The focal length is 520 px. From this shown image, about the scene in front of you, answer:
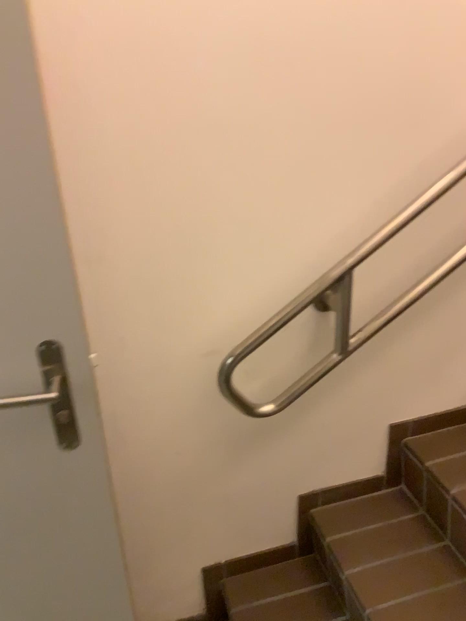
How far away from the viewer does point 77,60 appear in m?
0.89

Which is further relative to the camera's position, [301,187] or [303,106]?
[301,187]

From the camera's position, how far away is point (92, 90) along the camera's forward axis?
913 millimetres

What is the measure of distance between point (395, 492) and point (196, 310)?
33.3 inches

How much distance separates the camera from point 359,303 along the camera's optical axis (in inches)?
48.9

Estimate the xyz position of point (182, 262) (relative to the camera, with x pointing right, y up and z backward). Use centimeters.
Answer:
(-10, 9, -109)

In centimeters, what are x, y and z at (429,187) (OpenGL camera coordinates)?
(42, 25, -111)

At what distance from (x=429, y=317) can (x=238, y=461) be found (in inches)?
24.3

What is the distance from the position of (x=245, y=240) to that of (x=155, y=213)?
7.9 inches

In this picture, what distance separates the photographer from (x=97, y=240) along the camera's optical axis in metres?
1.01

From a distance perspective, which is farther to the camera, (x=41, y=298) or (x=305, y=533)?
(x=305, y=533)

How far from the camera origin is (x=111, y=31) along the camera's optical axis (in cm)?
88

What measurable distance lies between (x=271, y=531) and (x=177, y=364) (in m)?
0.64

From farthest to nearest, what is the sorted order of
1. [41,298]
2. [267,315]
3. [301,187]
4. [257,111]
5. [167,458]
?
[167,458] → [267,315] → [301,187] → [257,111] → [41,298]

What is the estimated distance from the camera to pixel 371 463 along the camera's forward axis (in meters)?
1.49

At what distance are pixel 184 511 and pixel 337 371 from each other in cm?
54

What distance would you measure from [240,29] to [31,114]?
0.43m

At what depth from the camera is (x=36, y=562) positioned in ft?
3.48

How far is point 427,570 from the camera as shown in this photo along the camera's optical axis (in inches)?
50.3

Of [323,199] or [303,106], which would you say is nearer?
[303,106]

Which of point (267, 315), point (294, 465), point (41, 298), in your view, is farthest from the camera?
point (294, 465)

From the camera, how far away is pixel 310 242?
1.15 m

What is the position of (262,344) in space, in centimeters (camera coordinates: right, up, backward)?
(7, -10, -122)
